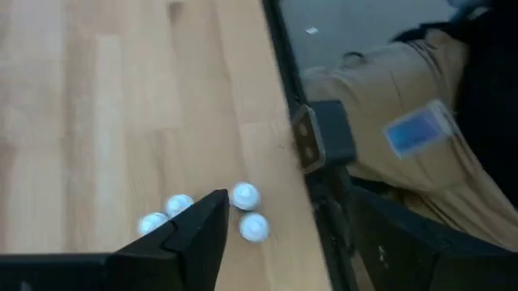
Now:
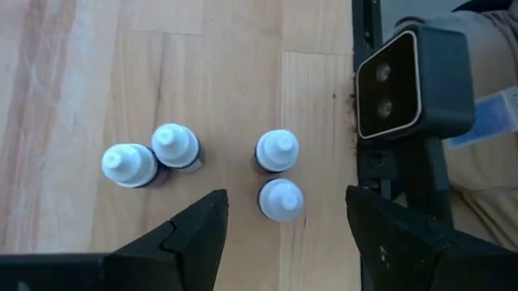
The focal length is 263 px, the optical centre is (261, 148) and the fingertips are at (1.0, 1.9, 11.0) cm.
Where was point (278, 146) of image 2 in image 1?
[242, 196]
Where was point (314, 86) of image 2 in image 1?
[265, 143]
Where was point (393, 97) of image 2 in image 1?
[310, 145]
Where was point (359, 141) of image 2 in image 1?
[303, 173]
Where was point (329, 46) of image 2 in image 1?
[269, 113]
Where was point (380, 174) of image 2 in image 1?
[322, 193]
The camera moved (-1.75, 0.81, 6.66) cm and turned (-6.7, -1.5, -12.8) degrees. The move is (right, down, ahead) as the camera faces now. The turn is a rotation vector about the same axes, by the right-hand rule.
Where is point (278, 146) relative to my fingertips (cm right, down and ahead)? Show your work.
Match in image 1: (242, 196)
Lens distortion: small
Without the rotation = (242, 196) rotated by (6.7, 1.5, 12.8) degrees = (242, 160)
Shift in x = 242 - 278 = -36 px
Pixels from centre = 242 - 261 = -19 px
Depth = (focal length · move right - pixels from centre · move ahead) / shift = (263 · (-1.75) - (-19) · 6.66) / (-36) = (-460.25 - (-126.54)) / (-36) = -333.71 / (-36) = 9.3 cm
Right of the camera = (x - centre x) · depth / focal length = (278 - 261) · 9.3 / 263 = 0.6 cm
Down from the camera = (y - centre y) · depth / focal length = (146 - 148) · 9.3 / 263 = -0.1 cm
From the fingertips = (right, down, depth) - fingertips = (0.6, -0.1, 9.3) - (1.0, 1.9, 11.0) = (-0.4, -2.0, -1.7) cm
Between the fingers? no
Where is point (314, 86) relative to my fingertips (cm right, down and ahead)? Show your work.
Match in image 1: (265, 143)
Lens distortion: small
Without the rotation = (265, 143) rotated by (6.7, 1.5, 12.8) degrees = (276, 114)
Shift in x = 276 - 314 = -38 px
Pixels from centre = 276 - 261 = 15 px
Depth = (focal length · move right - pixels from centre · move ahead) / shift = (263 · (-1.75) - 15 · 6.66) / (-38) = (-460.25 - 99.9) / (-38) = -560.15 / (-38) = 14.7 cm
Right of the camera = (x - centre x) · depth / focal length = (314 - 261) · 14.7 / 263 = 3.0 cm
Down from the camera = (y - centre y) · depth / focal length = (86 - 148) · 14.7 / 263 = -3.5 cm
From the fingertips = (right, down, depth) - fingertips = (3.0, -3.5, 14.7) - (1.0, 1.9, 11.0) = (2.0, -5.4, 3.7) cm
Between the fingers? no
